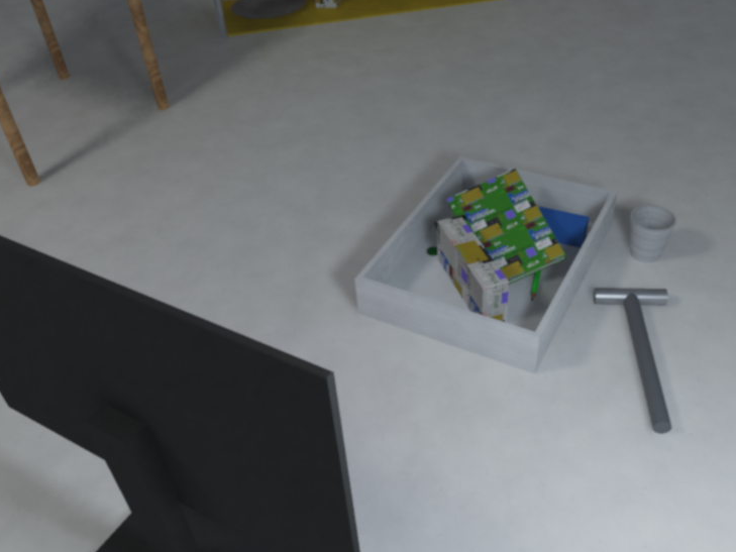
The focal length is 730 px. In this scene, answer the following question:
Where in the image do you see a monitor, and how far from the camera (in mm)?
(174, 426), 651 mm

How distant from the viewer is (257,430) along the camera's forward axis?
56.7cm

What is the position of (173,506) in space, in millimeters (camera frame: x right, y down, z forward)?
(-202, 239, 756)

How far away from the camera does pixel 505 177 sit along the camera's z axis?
1.271m

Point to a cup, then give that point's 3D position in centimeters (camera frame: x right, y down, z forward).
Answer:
(650, 239), at (46.7, -6.0, 119.3)

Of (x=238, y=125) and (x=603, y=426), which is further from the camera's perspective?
(x=238, y=125)

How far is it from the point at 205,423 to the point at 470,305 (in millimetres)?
627

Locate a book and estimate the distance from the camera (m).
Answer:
(509, 225), 1.229 m

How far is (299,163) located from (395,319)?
545 mm

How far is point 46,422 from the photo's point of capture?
33.22 inches

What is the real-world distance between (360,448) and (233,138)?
0.917 m

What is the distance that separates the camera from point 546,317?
3.422ft

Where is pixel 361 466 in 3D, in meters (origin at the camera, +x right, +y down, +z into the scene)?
(-0.008, 0.252, 0.960)

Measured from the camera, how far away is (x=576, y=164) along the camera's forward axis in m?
1.480

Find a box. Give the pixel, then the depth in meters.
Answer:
(471,269), 1.116 meters

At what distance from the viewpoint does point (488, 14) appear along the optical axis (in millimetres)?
2121

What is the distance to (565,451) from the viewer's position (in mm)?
955

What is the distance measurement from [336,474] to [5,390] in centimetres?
50.5

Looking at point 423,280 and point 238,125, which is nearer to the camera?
point 423,280

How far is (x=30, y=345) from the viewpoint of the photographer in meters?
0.720

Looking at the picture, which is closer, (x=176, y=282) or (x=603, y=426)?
(x=603, y=426)
